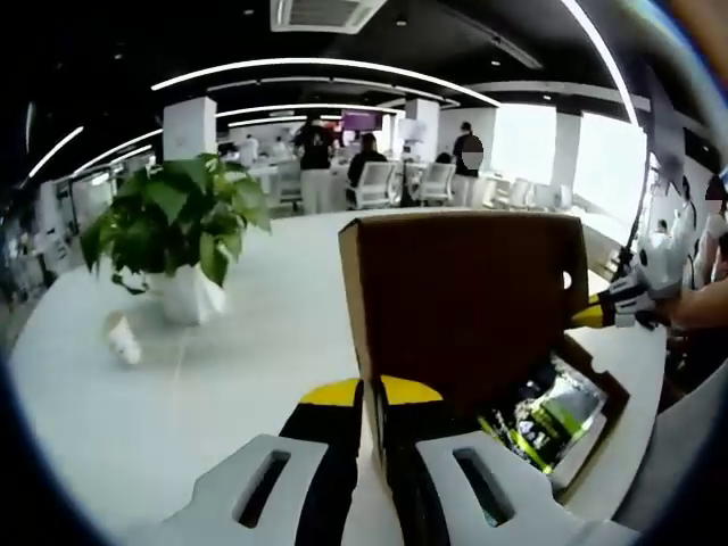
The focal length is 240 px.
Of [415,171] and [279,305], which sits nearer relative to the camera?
[279,305]

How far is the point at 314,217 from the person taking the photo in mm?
916

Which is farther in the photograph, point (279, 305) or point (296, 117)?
point (296, 117)

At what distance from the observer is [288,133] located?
544.1cm

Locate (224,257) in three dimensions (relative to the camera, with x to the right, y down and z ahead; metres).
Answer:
(-0.198, -0.020, 0.281)

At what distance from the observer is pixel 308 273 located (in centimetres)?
53.9

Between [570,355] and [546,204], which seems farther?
[546,204]

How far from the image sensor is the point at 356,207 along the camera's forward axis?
8.805 ft

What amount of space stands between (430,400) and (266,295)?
0.445 metres

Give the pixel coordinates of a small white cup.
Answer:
(123, 340)

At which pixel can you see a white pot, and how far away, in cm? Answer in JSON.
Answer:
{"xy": [191, 298], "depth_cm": 33.3}

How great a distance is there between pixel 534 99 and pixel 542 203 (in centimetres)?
265.5

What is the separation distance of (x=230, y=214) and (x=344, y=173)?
2.698 meters

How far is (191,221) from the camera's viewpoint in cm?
27.4

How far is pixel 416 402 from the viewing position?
0.274ft

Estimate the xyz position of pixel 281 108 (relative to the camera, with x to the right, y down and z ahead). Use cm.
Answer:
(-241.0, -434.9, 500.0)

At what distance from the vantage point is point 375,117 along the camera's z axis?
295.9cm

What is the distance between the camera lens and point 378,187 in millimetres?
2697

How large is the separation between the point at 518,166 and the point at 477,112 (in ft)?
6.326
